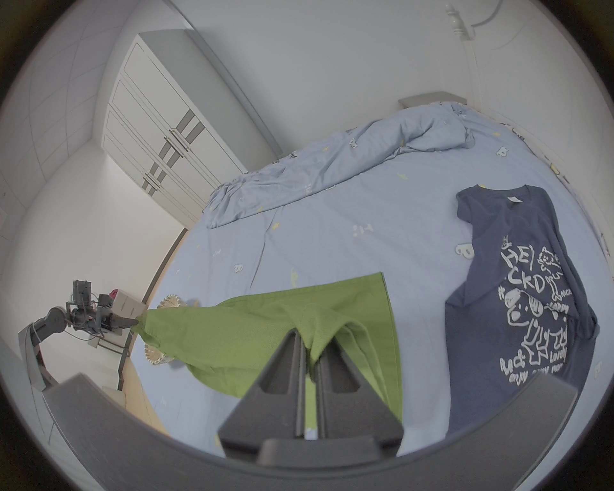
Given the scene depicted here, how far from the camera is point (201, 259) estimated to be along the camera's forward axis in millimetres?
720

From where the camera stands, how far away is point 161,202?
1671 mm

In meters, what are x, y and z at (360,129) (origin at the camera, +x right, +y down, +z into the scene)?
(0.214, -0.457, 0.563)

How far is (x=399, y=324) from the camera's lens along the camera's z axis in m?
0.230

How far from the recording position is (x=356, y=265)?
0.333 m

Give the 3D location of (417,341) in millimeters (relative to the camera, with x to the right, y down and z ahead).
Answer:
(168, 147, 200)

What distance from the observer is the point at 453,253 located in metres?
0.243

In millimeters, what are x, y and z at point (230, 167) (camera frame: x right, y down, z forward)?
(-605, -616, 1175)

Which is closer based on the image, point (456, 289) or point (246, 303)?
point (456, 289)

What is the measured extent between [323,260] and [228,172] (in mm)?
1258

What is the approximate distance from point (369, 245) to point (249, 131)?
1.461 metres

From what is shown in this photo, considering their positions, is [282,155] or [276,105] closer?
[276,105]

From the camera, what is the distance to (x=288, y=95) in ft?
3.498

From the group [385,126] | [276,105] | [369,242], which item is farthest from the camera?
[276,105]

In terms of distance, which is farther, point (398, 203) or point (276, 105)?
point (276, 105)

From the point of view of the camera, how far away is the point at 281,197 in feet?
2.139

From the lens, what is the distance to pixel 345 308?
286 millimetres

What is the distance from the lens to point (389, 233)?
1.114ft

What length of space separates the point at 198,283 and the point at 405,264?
72.3 centimetres

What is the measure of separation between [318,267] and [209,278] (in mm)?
457

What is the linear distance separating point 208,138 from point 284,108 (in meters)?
0.687

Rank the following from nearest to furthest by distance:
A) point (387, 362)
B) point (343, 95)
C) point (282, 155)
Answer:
1. point (387, 362)
2. point (343, 95)
3. point (282, 155)

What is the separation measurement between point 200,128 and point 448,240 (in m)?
1.472
